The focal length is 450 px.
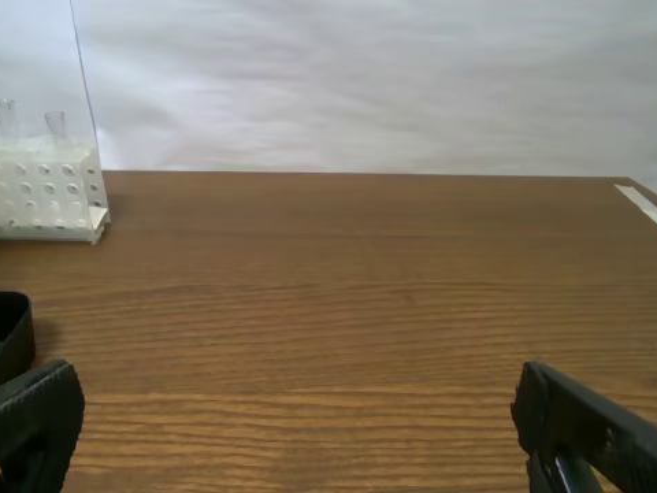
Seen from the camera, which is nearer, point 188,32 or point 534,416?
point 534,416

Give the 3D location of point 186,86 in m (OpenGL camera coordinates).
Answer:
(-0.178, 0.200, -0.550)

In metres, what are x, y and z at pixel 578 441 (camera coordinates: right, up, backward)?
(0.041, -0.032, -0.075)

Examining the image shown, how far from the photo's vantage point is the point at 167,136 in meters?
0.579

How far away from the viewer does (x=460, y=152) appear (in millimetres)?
650

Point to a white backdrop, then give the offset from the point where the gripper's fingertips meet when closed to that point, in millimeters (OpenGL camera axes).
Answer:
(409, 82), offset (110, 241, -488)

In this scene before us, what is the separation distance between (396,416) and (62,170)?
0.358 meters

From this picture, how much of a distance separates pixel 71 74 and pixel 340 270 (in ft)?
1.338

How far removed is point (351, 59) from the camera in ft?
1.835

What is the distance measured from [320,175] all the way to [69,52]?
0.345 meters

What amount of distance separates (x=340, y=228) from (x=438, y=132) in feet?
0.754

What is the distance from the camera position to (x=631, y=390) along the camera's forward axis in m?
0.339

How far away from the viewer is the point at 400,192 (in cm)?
60.1

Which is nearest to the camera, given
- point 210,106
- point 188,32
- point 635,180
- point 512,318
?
point 512,318

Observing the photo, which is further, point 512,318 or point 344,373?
point 512,318

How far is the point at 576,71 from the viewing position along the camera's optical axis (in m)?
0.608

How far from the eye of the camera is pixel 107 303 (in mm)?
364

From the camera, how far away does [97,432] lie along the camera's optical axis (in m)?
0.265
